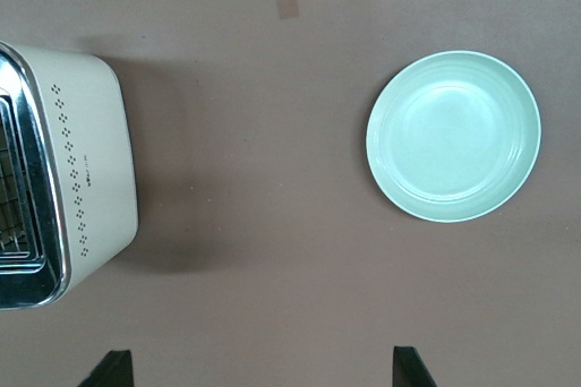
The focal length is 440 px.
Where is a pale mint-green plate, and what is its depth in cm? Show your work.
Pixel: (454, 136)
Edge pixels: (390, 199), (515, 74)
Size in the image = √((515 - 390)² + (199 - 74)²) = 177 px
True size ≈ 19.8 cm
Distance from the camera = focal length × true size / size in the image = 440 × 19.8 / 177 = 49.2 cm
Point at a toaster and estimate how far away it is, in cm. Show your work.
Pixel: (36, 117)
Edge pixels: (32, 46), (32, 306)
Size in the image = 306 - 46 = 260 px
True size ≈ 24.1 cm
Distance from the camera = focal length × true size / size in the image = 440 × 24.1 / 260 = 40.8 cm
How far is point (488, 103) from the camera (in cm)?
51.0
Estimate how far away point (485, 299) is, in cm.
57.1
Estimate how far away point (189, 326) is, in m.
0.609
